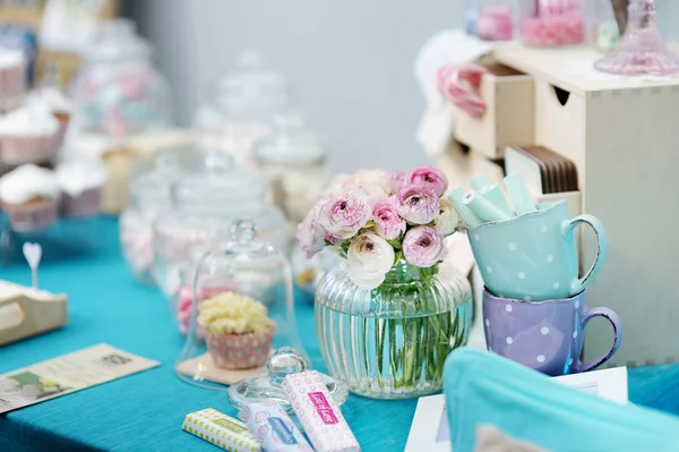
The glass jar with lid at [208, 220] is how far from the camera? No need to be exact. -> Approximately 192 cm.
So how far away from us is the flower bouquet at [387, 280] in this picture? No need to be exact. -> Approximately 159 cm.
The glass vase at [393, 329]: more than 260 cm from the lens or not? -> No.
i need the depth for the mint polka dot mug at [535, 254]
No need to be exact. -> Approximately 153 cm.
